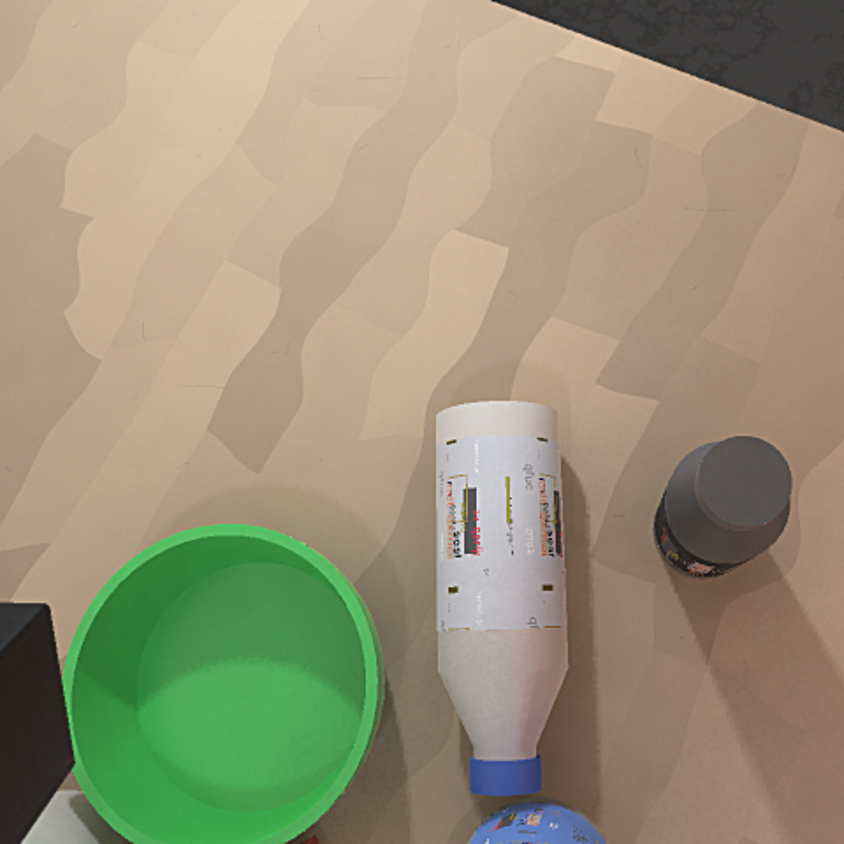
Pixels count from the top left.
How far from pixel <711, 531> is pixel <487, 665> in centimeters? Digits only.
11
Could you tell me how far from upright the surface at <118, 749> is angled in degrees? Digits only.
14
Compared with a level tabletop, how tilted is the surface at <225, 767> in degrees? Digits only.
0
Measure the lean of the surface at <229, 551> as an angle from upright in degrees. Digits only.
14
